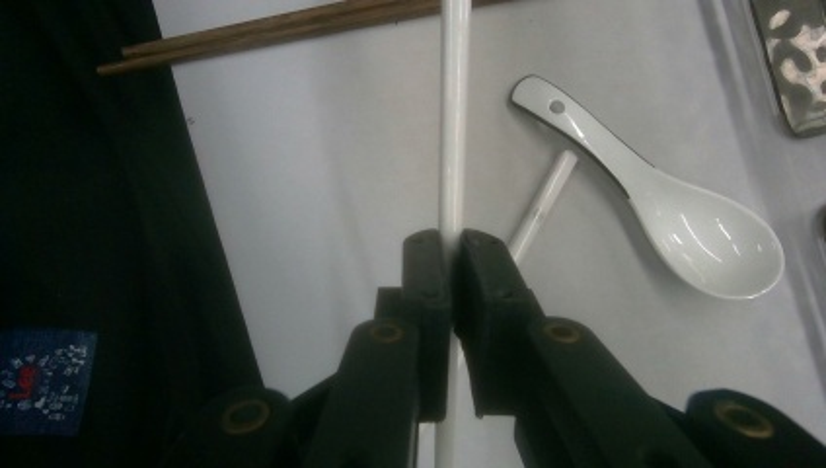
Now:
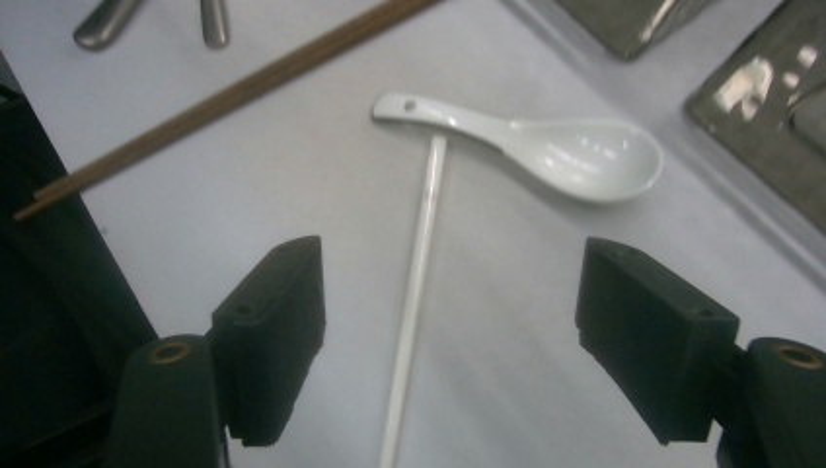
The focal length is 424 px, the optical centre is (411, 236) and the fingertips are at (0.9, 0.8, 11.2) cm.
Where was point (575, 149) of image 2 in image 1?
[702, 229]
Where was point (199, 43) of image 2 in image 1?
out of view
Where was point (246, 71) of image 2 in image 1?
out of view
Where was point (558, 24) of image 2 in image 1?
[745, 60]
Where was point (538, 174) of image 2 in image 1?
[652, 236]
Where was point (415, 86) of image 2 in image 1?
[566, 79]
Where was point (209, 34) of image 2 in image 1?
out of view
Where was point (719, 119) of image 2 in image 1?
out of view
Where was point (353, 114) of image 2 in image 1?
[489, 85]
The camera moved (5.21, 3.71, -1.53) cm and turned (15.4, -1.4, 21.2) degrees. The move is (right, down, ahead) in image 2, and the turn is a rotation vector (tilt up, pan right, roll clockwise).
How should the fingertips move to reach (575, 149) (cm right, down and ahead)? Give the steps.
Match in image 1: (702, 229)
Lens distortion: small
Corrected for the turn = (702, 229) rotated by (-15.4, 1.4, -21.2) degrees = (715, 233)
Shift in x = 715 - 575 = 140 px
Pixels from centre = 715 - 411 = 304 px
Depth = (focal length · move right - pixels from centre · move ahead) / shift = (424 · 5.21 - 304 · (-1.53)) / 140 = (2209.04 - (-465.12)) / 140 = 2674.16 / 140 = 19.1 cm
Right of the camera = (x - centre x) · depth / focal length = (575 - 411) · 19.1 / 424 = 7.4 cm
Down from the camera = (y - centre y) · depth / focal length = (149 - 236) · 19.1 / 424 = -3.9 cm
Offset = (right, down, depth) - fingertips = (7.4, -3.9, 19.1) - (0.9, 0.8, 11.2) = (6.5, -4.7, 7.9) cm
Between the fingers? no
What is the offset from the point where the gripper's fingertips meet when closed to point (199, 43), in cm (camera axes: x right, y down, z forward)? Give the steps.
Match in image 1: out of view, so can't triangulate
Depth ≈ 22.6 cm
Right of the camera = (x - centre x) · depth / focal length = (199 - 411) · 22.6 / 424 = -11.3 cm
Down from the camera = (y - centre y) · depth / focal length = (43 - 236) · 22.6 / 424 = -10.3 cm
Offset = (right, down, depth) - fingertips = (-11.3, -10.3, 22.6) - (0.9, 0.8, 11.2) = (-12.2, -11.1, 11.4) cm
Between the fingers? no
